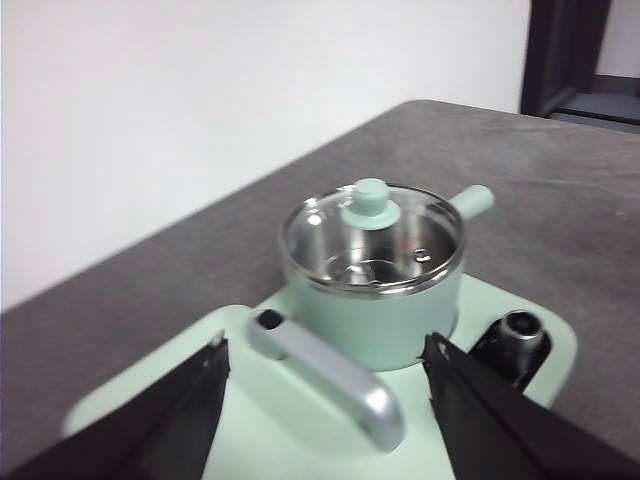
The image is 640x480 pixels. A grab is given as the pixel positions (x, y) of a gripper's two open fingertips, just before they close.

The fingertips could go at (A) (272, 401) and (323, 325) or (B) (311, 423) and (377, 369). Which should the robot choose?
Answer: B

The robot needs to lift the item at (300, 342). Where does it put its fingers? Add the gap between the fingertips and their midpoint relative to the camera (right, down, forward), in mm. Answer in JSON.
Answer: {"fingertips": [[284, 401], [347, 349]], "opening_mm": 61, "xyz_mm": [-7, 98, 331]}

